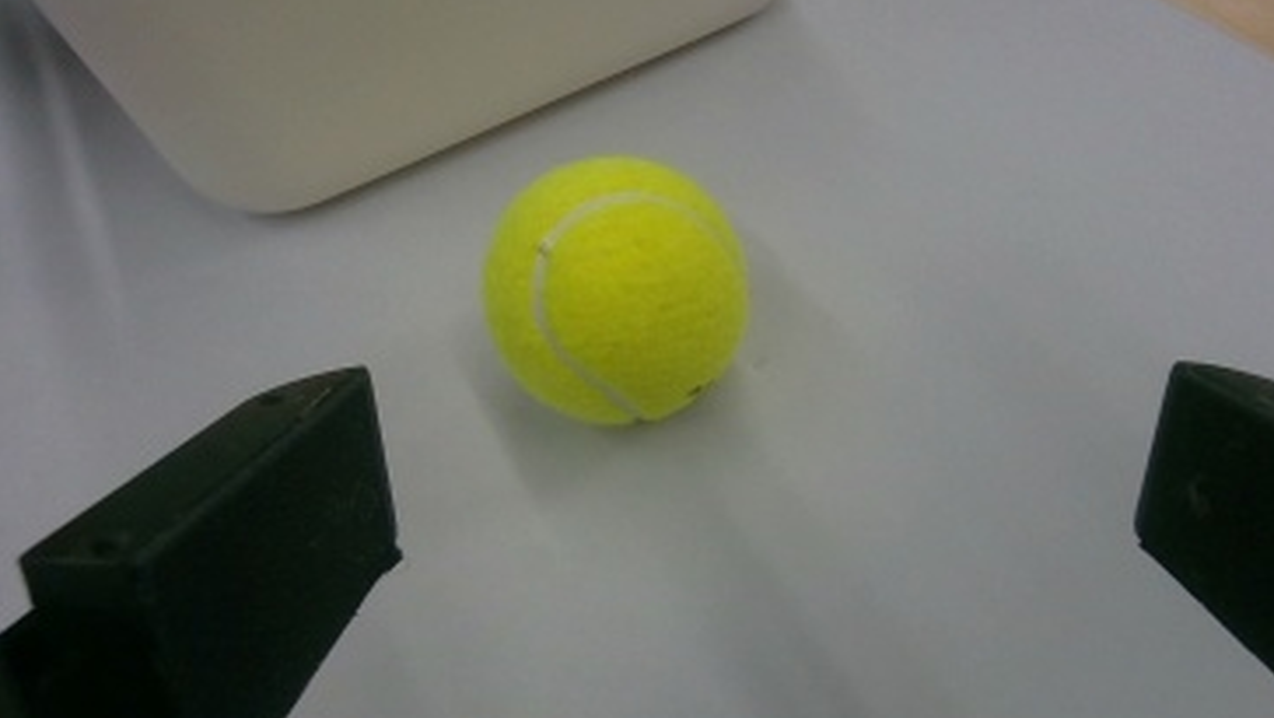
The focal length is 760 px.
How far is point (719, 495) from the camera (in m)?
0.202
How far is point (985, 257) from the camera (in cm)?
24.5
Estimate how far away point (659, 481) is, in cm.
20.5
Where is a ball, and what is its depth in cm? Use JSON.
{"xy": [617, 288], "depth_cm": 16.5}
